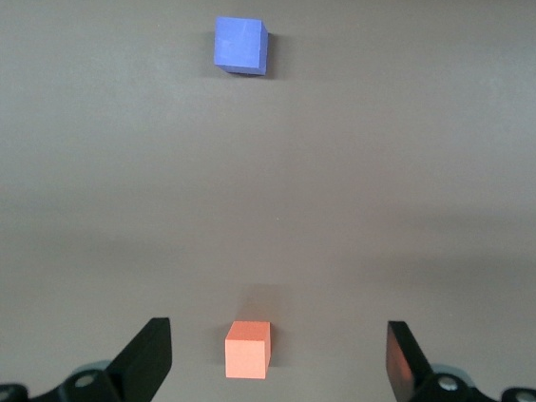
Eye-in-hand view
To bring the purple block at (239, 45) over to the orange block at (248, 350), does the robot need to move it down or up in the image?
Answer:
down
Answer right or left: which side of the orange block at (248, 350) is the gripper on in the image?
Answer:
right
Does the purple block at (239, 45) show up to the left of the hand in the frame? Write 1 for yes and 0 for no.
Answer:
1
